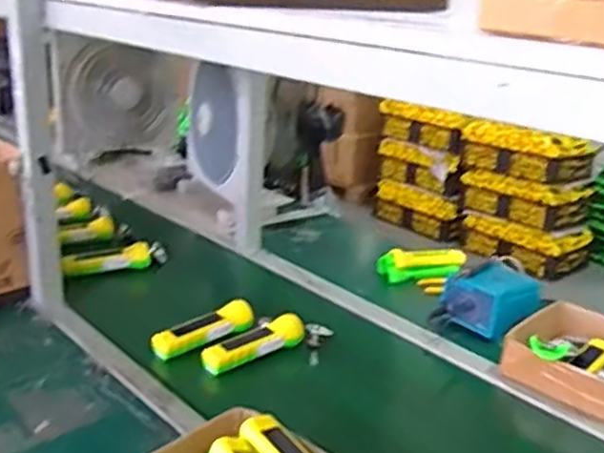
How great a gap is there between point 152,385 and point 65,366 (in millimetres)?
130

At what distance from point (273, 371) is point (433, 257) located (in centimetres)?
46.9

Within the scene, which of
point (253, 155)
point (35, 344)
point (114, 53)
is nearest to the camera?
point (35, 344)

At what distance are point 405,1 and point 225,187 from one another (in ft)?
2.77

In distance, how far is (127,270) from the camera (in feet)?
4.54

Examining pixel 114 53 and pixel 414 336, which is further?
pixel 114 53

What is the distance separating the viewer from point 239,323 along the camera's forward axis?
45.35 inches

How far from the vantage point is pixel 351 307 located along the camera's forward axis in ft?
4.10

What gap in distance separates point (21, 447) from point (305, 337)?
0.44 meters

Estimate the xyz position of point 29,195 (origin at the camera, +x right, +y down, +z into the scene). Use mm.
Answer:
(-443, -51, 1163)

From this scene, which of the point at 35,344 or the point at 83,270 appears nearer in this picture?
the point at 35,344

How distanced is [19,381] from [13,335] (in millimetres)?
138

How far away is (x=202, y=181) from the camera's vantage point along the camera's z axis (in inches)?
71.54

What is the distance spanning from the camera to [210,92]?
1.60 metres

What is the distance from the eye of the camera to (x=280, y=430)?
0.77 meters

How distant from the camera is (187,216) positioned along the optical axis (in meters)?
1.69

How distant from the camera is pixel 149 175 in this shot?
1.94 metres

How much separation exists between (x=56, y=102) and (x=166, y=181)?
1.257 feet

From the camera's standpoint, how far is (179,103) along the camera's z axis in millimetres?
2077

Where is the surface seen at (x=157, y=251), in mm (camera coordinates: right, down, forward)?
(-286, 49, 1408)

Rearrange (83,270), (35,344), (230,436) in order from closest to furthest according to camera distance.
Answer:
(230,436) < (35,344) < (83,270)

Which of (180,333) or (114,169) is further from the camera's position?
(114,169)

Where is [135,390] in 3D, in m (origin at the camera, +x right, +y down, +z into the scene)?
(-0.235, 0.233, 1.006)
